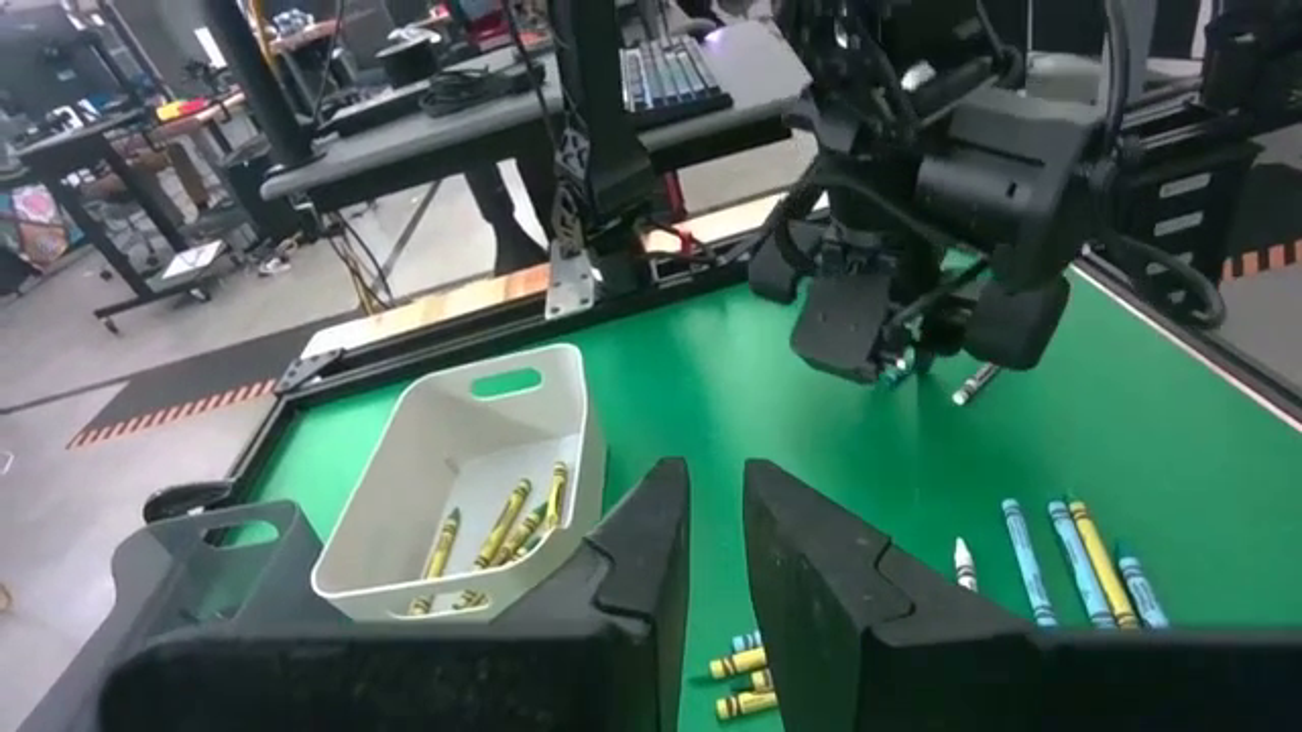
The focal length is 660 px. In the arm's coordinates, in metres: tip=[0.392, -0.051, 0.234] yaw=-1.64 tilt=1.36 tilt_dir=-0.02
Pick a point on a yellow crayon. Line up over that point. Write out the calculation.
Yellow crayon: at (1087, 529)
Spot straight below the gripper: below the image
Error right in the image ≈ 0.157 m
Error up in the image ≈ 0.153 m
Image right, in the arm's axes = (cos(yaw), sin(yaw)) = (cos(-1.64), sin(-1.64)) = (-0.069, -0.998)
Image up, in the arm's axes = (-sin(yaw), cos(yaw)) = (0.998, -0.069)
Move = error right × image right + error up × image up = 0.157 × (-0.069, -0.998) + 0.153 × (0.998, -0.069) = (0.142, -0.167) m
Goal = tip + move = (0.392, -0.051) + (0.142, -0.167) = (0.534, -0.218) m
Distance to move = √(0.142² + (-0.167)²) = 0.219 m
Lined up to begin with (within 0.02 m)? 0.219 ≥ 0.02, so no
